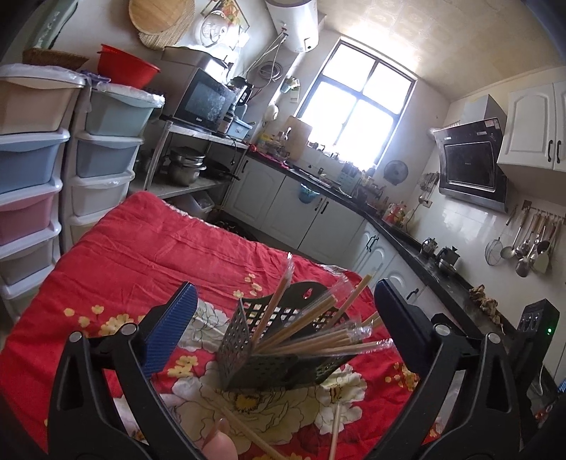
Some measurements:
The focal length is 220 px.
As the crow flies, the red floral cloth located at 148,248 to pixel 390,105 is 111 inches.
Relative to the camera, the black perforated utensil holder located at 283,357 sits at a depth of 8 inches.
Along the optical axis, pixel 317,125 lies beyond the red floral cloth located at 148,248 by 77 inches.
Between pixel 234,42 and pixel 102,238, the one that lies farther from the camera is pixel 234,42.
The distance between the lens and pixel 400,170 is 86 inches.
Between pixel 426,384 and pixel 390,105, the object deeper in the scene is pixel 390,105.
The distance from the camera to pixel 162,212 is 20 inches.
